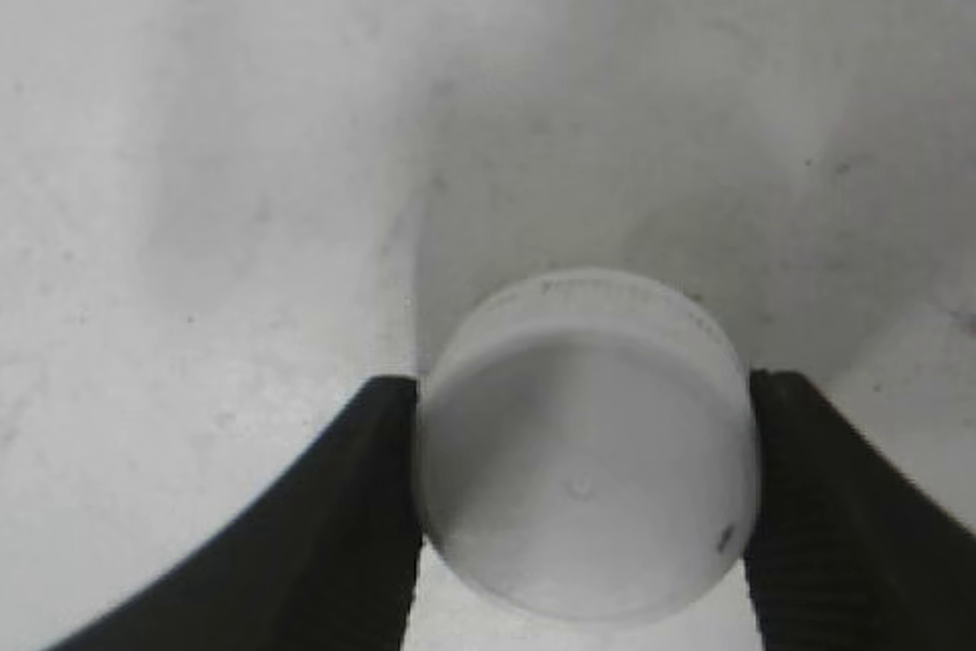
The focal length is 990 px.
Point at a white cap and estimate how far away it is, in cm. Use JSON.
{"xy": [584, 447], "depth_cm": 10.7}
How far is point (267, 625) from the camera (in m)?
0.071
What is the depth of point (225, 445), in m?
0.135
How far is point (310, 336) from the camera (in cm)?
12.8
